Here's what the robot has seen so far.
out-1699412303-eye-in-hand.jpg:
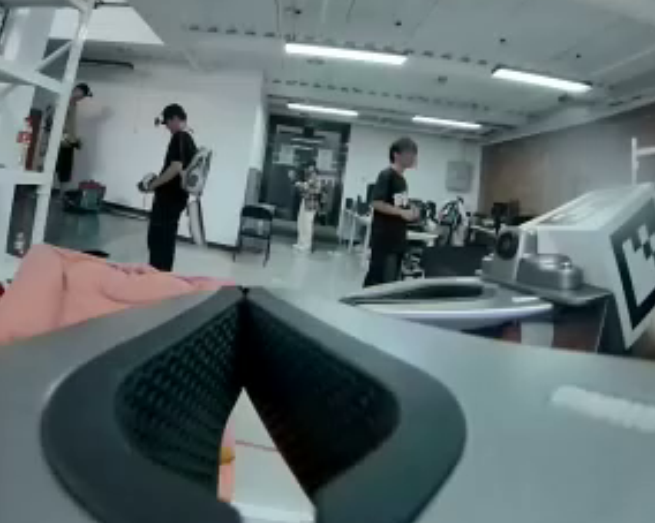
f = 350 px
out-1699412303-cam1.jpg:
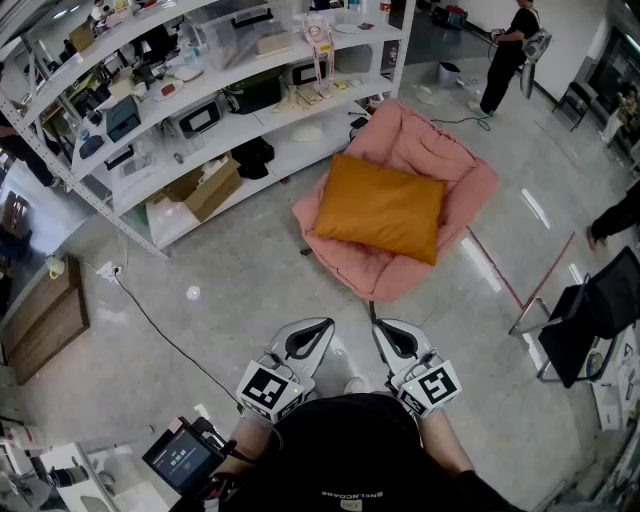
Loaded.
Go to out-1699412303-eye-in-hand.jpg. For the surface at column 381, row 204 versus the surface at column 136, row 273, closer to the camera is the surface at column 136, row 273.
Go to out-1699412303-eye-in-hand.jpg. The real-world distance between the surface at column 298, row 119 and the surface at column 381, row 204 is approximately 8 ft.
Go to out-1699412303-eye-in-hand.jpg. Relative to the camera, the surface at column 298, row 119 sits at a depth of 15 ft.
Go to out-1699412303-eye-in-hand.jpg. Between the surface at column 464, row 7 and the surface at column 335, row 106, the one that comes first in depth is the surface at column 464, row 7.
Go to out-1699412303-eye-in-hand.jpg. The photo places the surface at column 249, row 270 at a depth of 14 ft.
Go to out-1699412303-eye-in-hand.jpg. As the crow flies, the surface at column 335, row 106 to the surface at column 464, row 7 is 8 ft.
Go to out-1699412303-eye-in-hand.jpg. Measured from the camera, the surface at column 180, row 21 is 10 ft away.
